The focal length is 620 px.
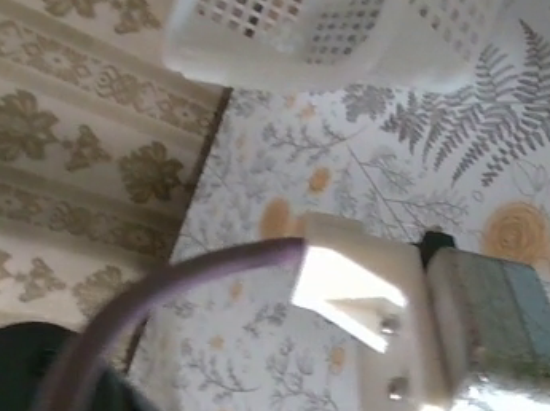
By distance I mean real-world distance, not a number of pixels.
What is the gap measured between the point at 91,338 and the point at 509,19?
32.3 cm

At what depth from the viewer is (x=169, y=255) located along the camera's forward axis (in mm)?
702

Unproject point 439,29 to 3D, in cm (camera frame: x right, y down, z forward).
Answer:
(8.4, -8.9, 32.0)

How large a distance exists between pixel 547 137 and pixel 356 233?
0.218 m

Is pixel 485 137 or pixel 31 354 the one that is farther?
pixel 485 137

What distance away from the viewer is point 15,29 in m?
0.574

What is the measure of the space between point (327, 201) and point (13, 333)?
323 mm

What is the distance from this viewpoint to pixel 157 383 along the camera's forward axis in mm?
575

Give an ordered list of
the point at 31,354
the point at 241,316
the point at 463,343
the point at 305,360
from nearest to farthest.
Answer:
the point at 463,343
the point at 31,354
the point at 305,360
the point at 241,316

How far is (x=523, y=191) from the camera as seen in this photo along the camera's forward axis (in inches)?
12.77

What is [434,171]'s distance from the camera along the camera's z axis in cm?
37.9

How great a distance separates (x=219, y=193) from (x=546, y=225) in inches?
12.96

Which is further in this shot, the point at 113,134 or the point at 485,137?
the point at 113,134

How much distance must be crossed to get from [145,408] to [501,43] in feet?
1.021

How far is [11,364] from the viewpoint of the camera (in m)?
0.140

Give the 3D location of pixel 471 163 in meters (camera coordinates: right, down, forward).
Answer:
(0.113, -0.024, 0.358)

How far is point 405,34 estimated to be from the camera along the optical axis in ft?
0.972

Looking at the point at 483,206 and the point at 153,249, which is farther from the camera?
the point at 153,249

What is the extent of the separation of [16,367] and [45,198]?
510 millimetres

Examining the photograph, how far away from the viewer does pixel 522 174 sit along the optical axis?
0.328 metres

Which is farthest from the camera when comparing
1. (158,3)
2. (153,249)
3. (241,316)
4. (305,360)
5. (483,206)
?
(153,249)

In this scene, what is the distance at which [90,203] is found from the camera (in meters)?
0.643

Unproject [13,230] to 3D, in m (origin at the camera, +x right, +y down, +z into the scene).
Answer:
(-0.252, 0.025, 0.611)
